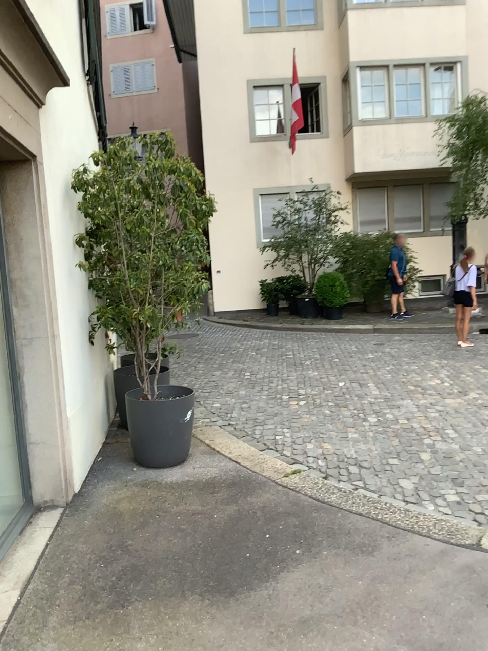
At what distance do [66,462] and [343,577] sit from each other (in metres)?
1.89

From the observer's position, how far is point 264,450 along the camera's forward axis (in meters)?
4.42

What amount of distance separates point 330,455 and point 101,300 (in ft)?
7.68

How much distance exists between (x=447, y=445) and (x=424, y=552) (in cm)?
173

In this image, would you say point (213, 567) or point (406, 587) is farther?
point (213, 567)

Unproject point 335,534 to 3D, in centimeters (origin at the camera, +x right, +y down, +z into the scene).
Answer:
(50, 117, 300)

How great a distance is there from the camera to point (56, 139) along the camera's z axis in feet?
12.2

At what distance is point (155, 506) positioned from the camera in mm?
3391

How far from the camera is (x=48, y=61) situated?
3.29m

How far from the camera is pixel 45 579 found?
2.60m

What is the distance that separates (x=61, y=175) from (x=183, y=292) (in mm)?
1236

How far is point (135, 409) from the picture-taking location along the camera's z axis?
13.3 ft

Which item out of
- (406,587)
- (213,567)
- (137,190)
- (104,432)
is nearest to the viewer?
(406,587)

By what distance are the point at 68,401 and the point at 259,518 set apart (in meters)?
1.45

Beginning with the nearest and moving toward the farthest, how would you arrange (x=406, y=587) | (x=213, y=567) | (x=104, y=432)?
1. (x=406, y=587)
2. (x=213, y=567)
3. (x=104, y=432)

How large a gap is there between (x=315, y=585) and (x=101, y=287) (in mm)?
3115

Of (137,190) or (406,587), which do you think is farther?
(137,190)

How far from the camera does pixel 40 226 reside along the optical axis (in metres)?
3.31

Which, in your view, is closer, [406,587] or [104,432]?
[406,587]

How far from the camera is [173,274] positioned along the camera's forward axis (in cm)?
418

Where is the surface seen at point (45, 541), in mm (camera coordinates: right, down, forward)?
(-1085, 1187, 2945)

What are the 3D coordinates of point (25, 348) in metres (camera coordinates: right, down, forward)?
(-1.36, 0.15, 3.34)

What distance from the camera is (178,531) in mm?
3047
